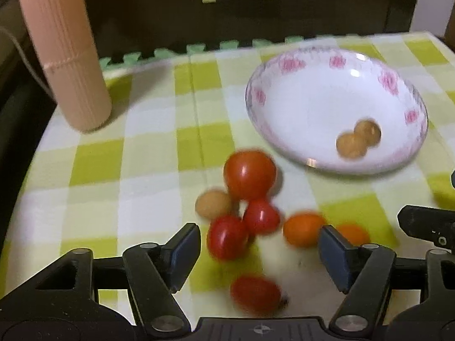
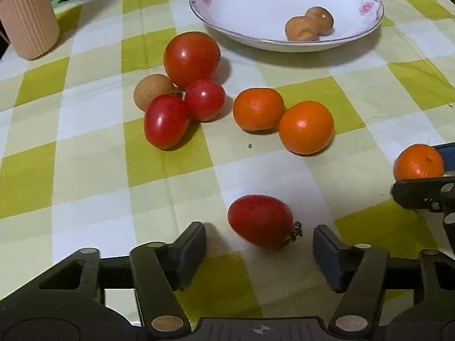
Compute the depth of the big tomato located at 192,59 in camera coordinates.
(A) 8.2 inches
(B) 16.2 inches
A

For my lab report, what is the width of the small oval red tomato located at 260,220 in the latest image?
1.1 inches.

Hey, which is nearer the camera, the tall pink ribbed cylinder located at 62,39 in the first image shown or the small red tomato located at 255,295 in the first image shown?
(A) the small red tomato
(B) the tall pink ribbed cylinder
A

